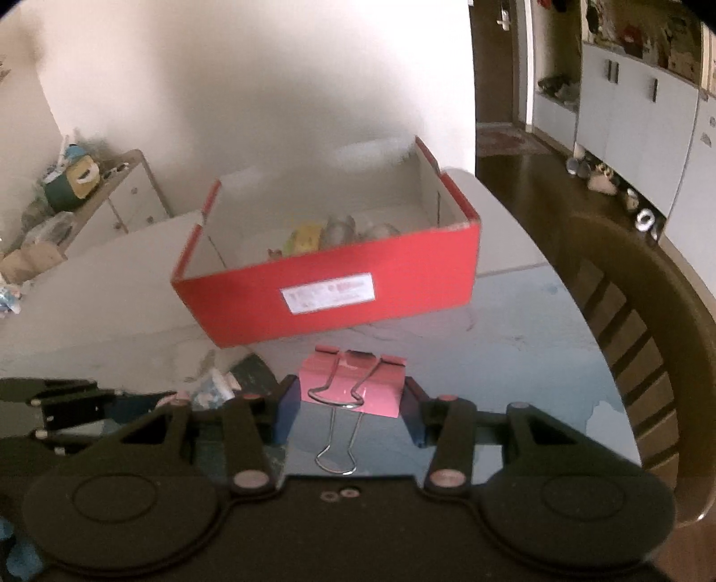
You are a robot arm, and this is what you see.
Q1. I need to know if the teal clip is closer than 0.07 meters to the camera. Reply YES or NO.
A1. can't see any teal clip

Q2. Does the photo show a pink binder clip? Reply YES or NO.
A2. YES

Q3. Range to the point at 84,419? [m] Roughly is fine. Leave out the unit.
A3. 0.16

